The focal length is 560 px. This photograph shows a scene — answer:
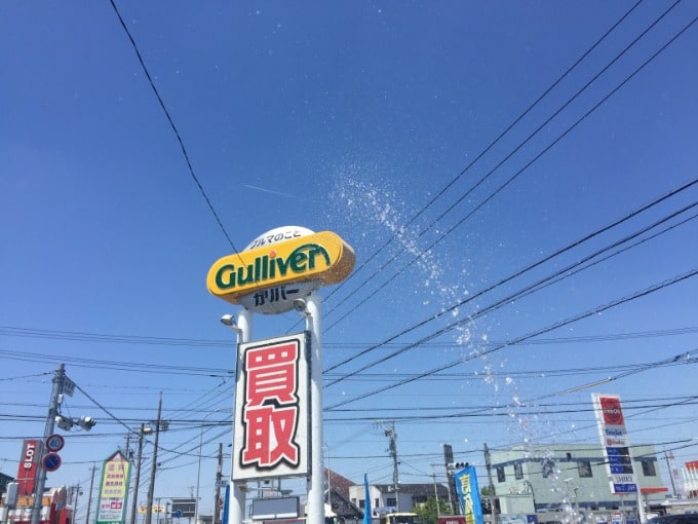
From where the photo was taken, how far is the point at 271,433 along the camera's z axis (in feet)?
36.2

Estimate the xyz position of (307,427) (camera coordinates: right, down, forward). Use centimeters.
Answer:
(-80, 319, 1072)

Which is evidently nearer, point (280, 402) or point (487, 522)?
point (280, 402)

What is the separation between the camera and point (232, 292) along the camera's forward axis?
12.6m

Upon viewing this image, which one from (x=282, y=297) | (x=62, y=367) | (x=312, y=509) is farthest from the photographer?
(x=62, y=367)

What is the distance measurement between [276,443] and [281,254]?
394 centimetres

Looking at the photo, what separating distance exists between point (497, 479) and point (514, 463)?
143 inches

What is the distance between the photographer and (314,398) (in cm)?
1106

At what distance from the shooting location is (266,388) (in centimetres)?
1144

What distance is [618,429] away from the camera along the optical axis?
3300 centimetres

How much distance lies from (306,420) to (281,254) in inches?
142

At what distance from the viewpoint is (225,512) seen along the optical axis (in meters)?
14.4

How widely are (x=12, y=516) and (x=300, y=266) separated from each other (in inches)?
1179

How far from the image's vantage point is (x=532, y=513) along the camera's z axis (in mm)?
43344

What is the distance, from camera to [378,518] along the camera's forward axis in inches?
2301

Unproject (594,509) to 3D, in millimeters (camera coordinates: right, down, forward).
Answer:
(20469, 20555, 46312)

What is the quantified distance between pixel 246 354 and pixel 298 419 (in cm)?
195

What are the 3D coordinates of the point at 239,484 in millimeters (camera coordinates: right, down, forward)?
(-2190, 4451, 11141)

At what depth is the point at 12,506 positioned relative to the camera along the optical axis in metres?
20.1

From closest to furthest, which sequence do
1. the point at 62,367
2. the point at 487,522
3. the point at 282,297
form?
the point at 282,297, the point at 62,367, the point at 487,522

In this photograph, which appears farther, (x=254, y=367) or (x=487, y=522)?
(x=487, y=522)

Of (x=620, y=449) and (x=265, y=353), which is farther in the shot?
(x=620, y=449)

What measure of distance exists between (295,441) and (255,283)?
11.8ft
